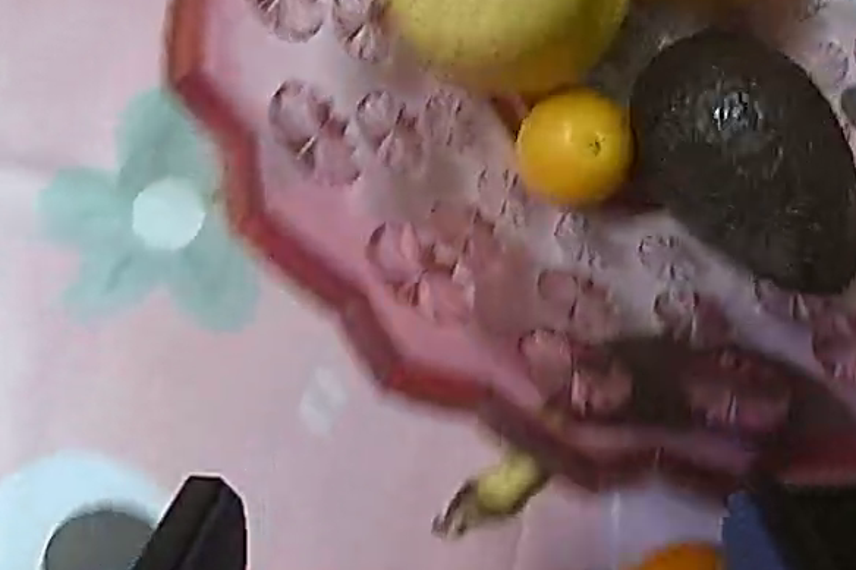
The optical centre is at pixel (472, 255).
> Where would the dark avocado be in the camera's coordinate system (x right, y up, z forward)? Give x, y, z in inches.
(2.9, 1.1, 9.0)
